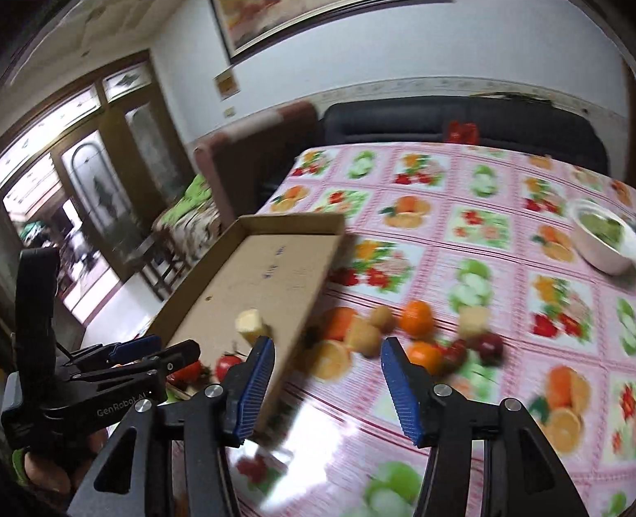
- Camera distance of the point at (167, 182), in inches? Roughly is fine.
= 108
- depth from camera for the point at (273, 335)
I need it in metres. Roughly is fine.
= 0.27
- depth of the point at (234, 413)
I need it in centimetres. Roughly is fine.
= 6
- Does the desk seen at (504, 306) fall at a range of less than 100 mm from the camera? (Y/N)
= N
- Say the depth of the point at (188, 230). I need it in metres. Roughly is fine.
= 1.81
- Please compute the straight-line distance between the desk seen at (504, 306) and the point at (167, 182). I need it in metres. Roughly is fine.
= 3.47
